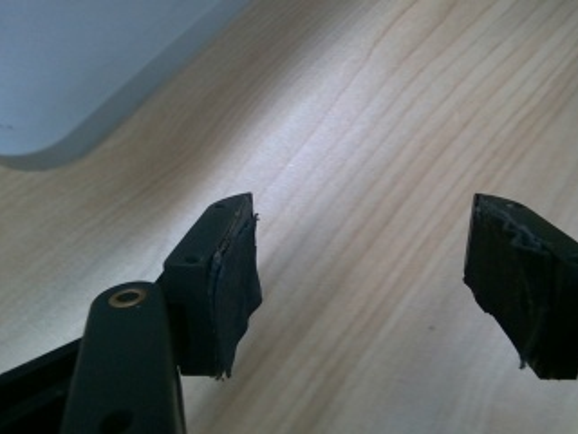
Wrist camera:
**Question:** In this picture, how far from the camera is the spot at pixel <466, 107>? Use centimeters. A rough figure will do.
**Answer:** I'd estimate 16 centimeters.

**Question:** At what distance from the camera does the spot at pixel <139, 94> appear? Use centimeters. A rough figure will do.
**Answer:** 15 centimeters.

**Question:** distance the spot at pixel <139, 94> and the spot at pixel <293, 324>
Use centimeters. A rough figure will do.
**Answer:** The distance is about 10 centimeters.

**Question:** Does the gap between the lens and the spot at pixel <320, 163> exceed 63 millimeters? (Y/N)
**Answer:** Y

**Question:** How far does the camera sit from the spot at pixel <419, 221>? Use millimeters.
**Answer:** 144 millimeters from the camera.

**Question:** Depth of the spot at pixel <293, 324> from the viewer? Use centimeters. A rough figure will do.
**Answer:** 13 centimeters, roughly.

